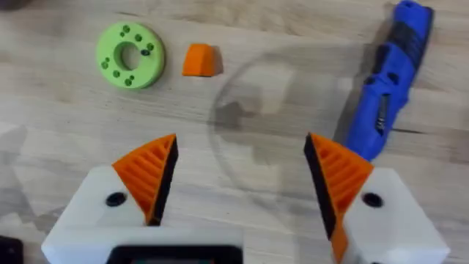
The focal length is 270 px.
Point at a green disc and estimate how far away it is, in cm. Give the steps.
Pixel: (126, 33)
Endpoints: (96, 55), (164, 55)
Apparent size = 164 − 96 = 68 px
Real size ≈ 9.1 cm
Distance = focal length × real size ÷ apparent size = 270 × 9.1 ÷ 68 = 36.1 cm
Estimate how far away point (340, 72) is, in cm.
35.8
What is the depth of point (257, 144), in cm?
38.4
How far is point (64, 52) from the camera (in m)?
0.38
